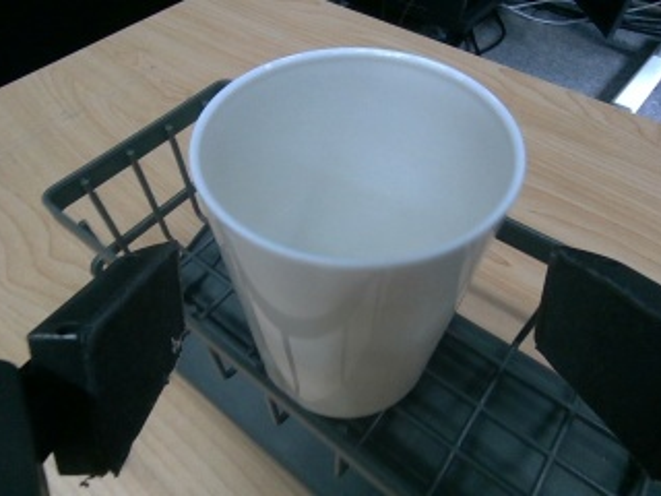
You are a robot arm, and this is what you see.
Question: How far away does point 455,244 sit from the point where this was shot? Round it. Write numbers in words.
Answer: eight centimetres

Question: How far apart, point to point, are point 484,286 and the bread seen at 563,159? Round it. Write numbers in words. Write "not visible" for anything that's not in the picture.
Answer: not visible

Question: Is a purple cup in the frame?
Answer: no

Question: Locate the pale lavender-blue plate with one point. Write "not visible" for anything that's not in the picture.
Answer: not visible

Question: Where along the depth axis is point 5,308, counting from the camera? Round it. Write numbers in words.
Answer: twenty-four centimetres

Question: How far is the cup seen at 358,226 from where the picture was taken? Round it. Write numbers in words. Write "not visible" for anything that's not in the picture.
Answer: sixteen centimetres

